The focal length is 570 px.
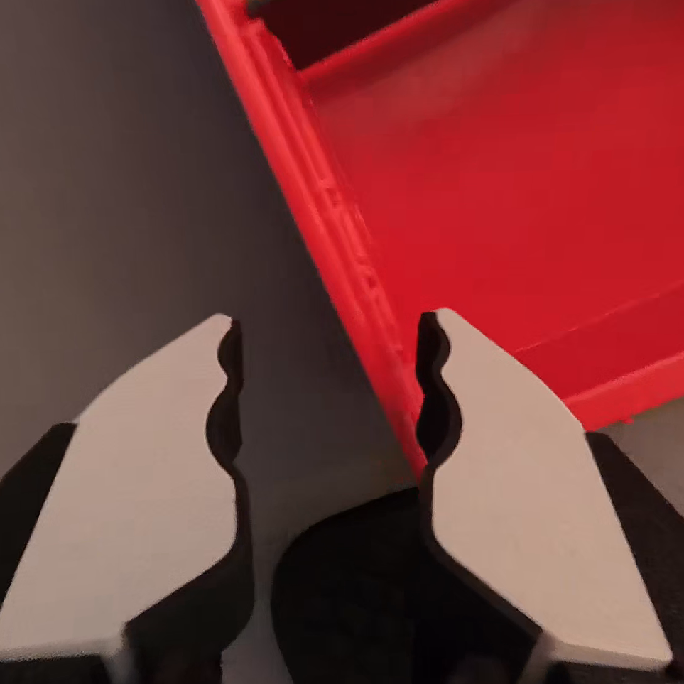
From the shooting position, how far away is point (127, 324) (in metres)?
0.23

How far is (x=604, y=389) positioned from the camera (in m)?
0.19

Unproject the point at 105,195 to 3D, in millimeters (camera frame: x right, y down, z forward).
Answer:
(-91, -56, 221)

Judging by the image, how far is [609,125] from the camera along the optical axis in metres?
0.21

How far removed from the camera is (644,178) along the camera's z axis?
218mm

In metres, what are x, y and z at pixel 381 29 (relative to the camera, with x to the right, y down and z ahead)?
(0.014, -0.110, 0.205)

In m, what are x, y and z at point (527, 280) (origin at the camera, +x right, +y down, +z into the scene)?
(0.073, -0.024, 0.226)

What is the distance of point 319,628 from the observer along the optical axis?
24.4 centimetres

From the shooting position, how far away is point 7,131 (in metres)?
0.22

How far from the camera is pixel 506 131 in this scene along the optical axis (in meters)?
0.21

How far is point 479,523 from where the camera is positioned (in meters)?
0.08

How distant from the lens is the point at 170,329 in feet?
0.76
